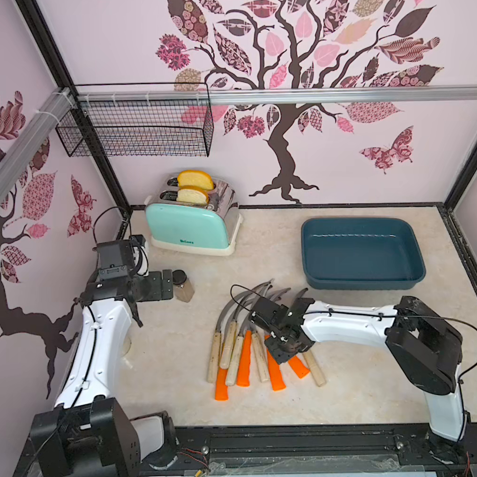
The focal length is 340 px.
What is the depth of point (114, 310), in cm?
53.3
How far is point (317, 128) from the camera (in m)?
1.060
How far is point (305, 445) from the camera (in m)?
0.772
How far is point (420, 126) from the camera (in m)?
1.065
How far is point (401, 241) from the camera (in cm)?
111.8
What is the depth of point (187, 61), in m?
0.889
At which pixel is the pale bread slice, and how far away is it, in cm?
(186, 195), 100.4 cm
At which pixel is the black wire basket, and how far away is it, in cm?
(92, 129), 99.4 cm
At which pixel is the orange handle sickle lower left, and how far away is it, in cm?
(221, 385), 83.5 cm
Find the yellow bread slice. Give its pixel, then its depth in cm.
(196, 179), 102.7 cm
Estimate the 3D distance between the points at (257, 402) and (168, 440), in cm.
22.4
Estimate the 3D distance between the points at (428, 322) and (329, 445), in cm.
43.5
